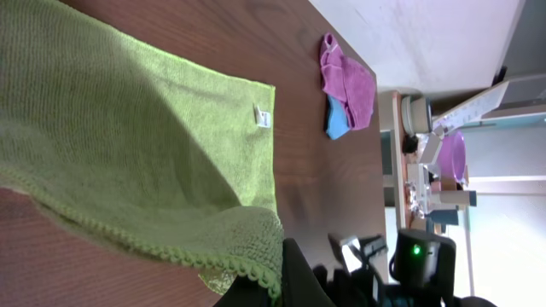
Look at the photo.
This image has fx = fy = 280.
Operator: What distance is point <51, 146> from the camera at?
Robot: 17.1 cm
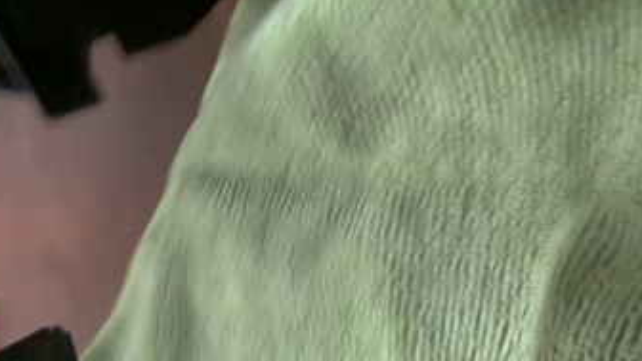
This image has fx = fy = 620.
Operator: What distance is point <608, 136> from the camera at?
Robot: 10.4 cm
